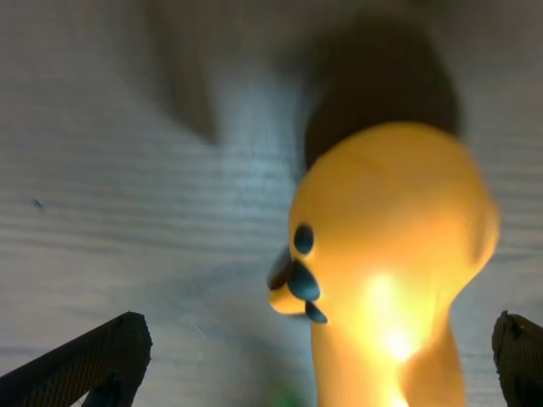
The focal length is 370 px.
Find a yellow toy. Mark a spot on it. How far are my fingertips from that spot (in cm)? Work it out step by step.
Where the fingertips would meet: at (313, 334), depth: about 9.5 cm
Yellow toy: at (394, 215), depth: about 9.6 cm
Ahead = object depth - fingertip depth = 9.6 - 9.5 = 0.1 cm
Right of the fingertips: about 2.1 cm
Down from the fingertips: about -3.1 cm
Total distance = sqrt(ahead^2 + right^2 + down^2) = sqrt(0.1^2 + 2.1^2 + (-3.1)^2) = 3.7 cm
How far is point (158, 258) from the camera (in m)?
0.17
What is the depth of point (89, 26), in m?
0.12
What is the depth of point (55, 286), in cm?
17.7
